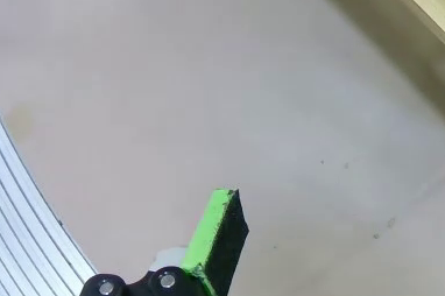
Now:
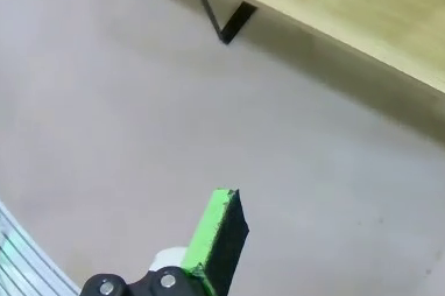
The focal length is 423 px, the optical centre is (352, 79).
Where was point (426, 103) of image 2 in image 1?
[432, 59]
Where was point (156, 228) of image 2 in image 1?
[109, 100]
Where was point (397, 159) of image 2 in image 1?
[383, 107]
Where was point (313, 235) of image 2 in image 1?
[268, 158]
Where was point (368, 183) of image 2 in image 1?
[344, 122]
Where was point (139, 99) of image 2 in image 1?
out of view
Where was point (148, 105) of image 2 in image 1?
out of view
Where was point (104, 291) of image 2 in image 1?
on the gripper
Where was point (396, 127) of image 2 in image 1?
[393, 73]
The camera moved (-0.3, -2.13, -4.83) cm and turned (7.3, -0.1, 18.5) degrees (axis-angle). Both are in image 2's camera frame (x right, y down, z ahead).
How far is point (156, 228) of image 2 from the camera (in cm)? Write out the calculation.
Same point in image 1: (109, 100)
Lens distortion: too large to triangulate
Estimated depth ≈ 46.3 cm
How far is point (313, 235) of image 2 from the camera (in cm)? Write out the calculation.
Same point in image 1: (268, 158)
Lens distortion: too large to triangulate
Estimated depth ≈ 46.8 cm
